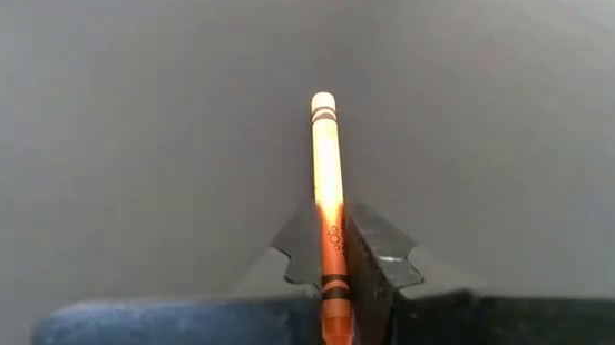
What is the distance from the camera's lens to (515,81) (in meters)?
0.163

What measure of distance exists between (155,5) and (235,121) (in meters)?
0.078

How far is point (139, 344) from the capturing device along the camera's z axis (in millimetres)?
39

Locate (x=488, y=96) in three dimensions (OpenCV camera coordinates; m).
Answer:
(0.078, -0.033, 0.157)

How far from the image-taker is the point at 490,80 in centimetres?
16.1

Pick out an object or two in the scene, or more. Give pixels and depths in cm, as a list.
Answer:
- orange crayon (326, 203): 11.0 cm

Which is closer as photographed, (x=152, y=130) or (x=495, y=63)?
(x=152, y=130)

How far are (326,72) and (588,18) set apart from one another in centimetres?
15.3

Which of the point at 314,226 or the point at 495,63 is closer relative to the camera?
the point at 314,226

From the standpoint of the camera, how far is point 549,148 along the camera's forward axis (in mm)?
147

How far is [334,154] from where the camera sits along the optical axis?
0.397 feet

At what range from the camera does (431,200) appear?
0.433 ft

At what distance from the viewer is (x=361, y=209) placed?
0.329 ft

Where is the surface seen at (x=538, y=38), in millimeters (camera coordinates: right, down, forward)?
(116, -67, 180)

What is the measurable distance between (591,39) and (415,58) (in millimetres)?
99

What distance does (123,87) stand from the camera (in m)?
0.141

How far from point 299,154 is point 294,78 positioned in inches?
1.45

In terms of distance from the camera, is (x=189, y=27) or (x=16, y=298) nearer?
(x=16, y=298)
